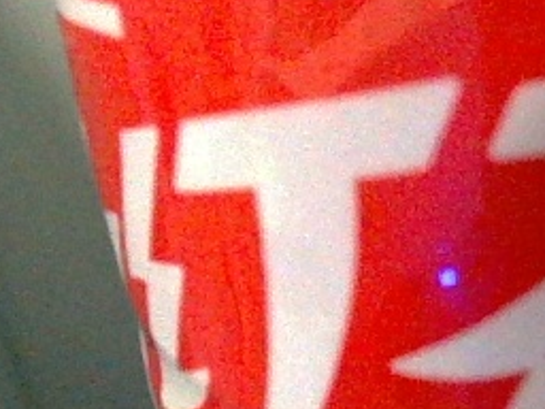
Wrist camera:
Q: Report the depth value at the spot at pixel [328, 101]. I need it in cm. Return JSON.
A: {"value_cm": 5.3}
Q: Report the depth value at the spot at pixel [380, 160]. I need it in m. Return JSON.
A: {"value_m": 0.051}
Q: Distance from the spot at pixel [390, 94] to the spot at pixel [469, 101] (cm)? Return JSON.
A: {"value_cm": 0.5}
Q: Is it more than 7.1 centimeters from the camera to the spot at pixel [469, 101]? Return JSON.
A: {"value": false}
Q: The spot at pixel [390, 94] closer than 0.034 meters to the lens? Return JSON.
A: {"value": false}
